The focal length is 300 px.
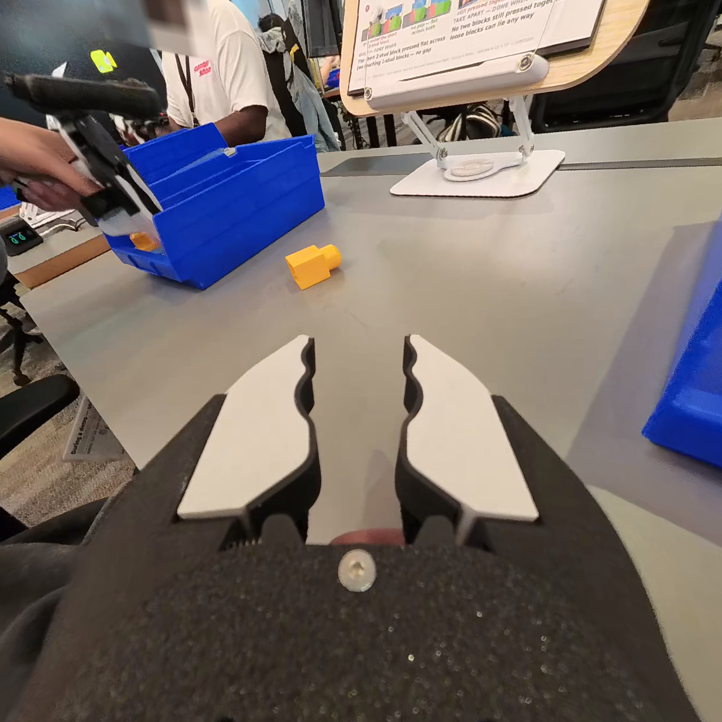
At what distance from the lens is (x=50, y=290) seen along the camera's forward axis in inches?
21.87

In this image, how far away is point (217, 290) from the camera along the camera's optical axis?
1.322ft

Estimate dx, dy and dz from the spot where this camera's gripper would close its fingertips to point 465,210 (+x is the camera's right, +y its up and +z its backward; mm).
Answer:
(138, 189, -256)

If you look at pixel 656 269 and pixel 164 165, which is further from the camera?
pixel 164 165

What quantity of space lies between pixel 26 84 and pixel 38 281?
0.451 m

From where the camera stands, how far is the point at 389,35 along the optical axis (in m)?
0.374

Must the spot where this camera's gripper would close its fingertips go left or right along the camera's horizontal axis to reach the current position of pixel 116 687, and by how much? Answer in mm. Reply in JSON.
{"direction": "left", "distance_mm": 30}

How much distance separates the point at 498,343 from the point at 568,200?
0.257m

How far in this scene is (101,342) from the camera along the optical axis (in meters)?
0.376

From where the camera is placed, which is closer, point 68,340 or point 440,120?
point 68,340

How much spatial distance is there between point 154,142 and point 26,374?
6.337 feet

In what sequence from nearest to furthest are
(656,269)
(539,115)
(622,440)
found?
(622,440), (656,269), (539,115)

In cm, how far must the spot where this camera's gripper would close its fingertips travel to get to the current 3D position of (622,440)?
15.2

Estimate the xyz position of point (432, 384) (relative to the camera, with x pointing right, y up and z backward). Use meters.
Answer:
(0.023, -0.008, -0.097)

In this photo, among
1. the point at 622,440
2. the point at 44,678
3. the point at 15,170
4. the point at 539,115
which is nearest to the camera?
the point at 44,678

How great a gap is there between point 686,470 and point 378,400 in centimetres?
16.4

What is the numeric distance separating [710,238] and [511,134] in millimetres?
2256

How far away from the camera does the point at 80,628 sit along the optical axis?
0.150ft

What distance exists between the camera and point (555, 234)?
31.4cm

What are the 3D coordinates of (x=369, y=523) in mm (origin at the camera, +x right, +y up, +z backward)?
(5, -88, -164)

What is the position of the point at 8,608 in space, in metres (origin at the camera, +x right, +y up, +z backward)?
(-0.231, -0.162, -0.198)

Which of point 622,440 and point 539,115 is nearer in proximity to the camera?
point 622,440

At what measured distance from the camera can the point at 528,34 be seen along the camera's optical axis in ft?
0.950

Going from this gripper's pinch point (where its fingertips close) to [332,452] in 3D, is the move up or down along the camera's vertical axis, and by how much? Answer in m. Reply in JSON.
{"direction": "down", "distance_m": 0.070}

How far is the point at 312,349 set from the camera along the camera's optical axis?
118 millimetres

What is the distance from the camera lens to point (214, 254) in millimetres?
403

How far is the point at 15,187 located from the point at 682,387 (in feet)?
2.009
